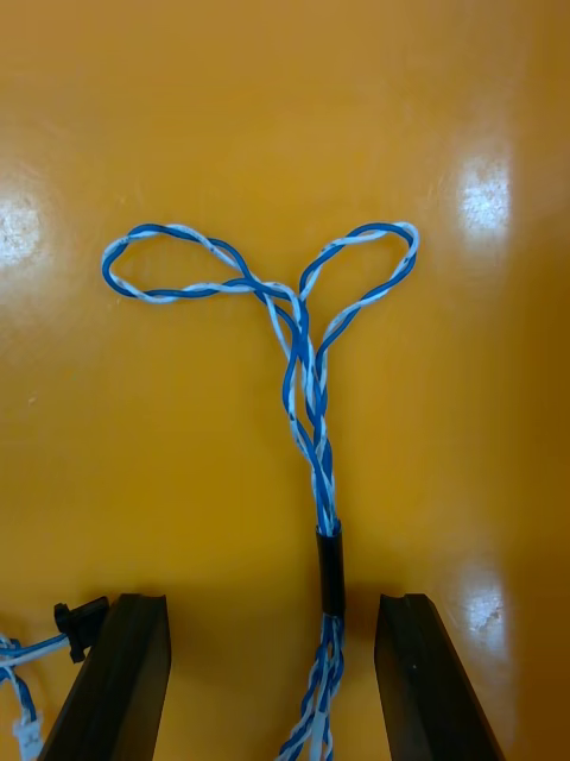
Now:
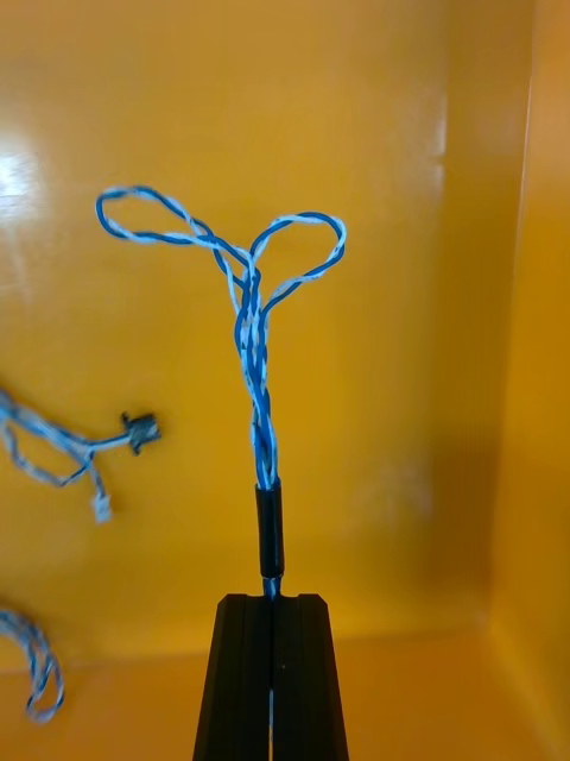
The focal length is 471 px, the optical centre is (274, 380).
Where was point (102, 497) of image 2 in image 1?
[31, 721]
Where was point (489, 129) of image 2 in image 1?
out of view
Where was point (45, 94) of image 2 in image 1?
out of view
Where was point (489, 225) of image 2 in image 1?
out of view
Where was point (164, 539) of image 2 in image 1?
out of view
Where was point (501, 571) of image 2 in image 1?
out of view
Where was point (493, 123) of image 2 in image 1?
out of view
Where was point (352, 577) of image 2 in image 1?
out of view
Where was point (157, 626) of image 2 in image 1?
out of view
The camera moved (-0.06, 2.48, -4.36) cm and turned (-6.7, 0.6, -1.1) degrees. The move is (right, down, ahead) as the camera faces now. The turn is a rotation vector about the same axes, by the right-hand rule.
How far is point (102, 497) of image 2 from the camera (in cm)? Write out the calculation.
Match in image 1: (31, 721)
Lens distortion: small
With the camera's turn undone = (31, 721) rotated by (6.7, -0.6, 1.1) degrees = (37, 640)
Parallax in y = 640 - 497 = 143 px
Pixels from centre = 640 - 380 = 260 px
Depth = (focal length × move down - pixels from centre × move ahead) / parallax = (471 × 2.48 - 260 × (-4.36)) / 143 = (1168.08 - (-1133.6)) / 143 = 2301.68 / 143 = 16.1 cm
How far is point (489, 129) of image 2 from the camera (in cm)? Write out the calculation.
Match in image 1: out of view, so can't triangulate
Depth ≈ 13.1 cm
